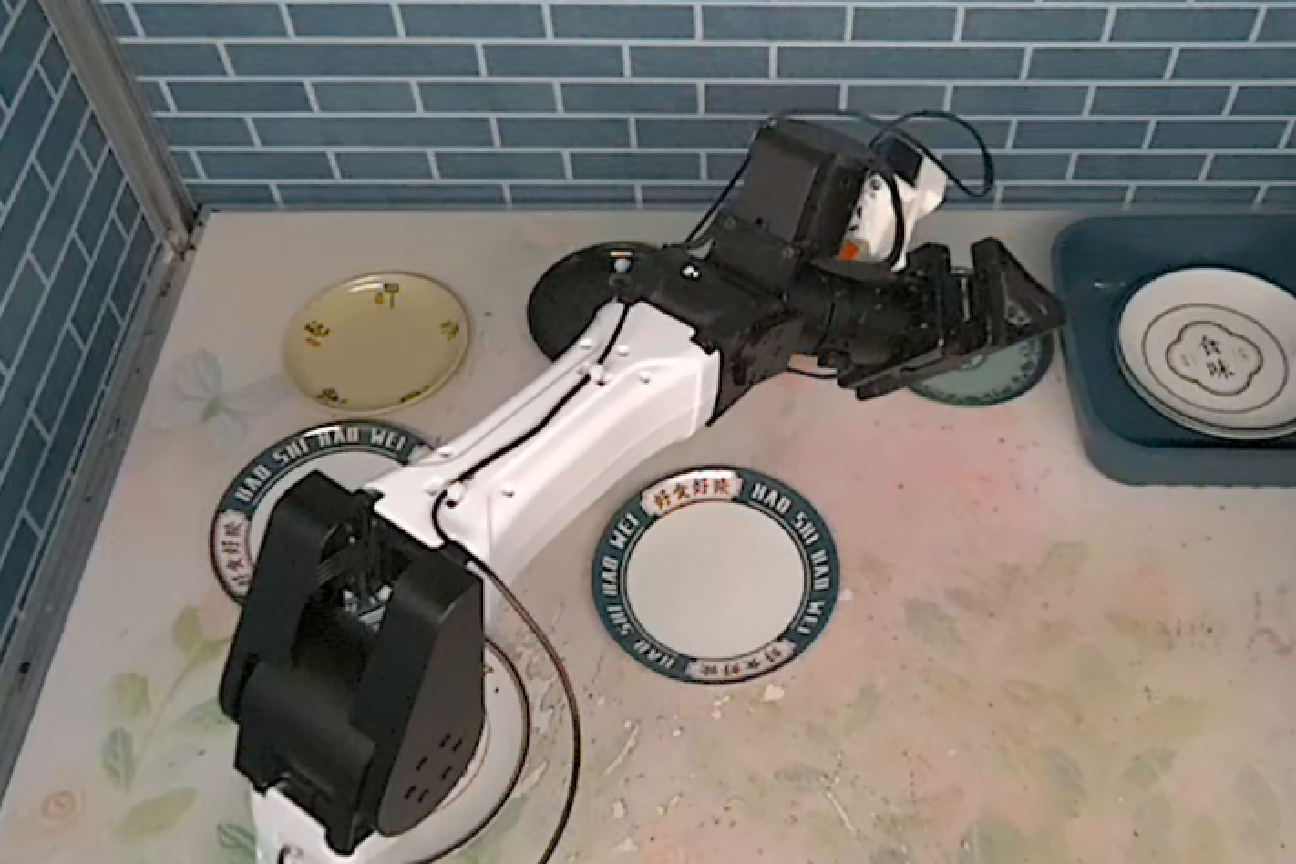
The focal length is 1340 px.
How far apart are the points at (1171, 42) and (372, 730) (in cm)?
89.7
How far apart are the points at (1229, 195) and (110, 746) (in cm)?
105.5
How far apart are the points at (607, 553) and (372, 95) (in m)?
0.475
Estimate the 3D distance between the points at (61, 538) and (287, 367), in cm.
22.2
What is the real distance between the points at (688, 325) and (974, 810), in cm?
43.5
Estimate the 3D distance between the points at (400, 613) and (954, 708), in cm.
53.6
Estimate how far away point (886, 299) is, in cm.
77.1
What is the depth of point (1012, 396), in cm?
109.7
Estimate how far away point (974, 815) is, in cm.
88.6
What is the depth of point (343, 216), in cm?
127.9
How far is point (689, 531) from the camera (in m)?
1.023
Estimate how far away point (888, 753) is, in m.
0.914
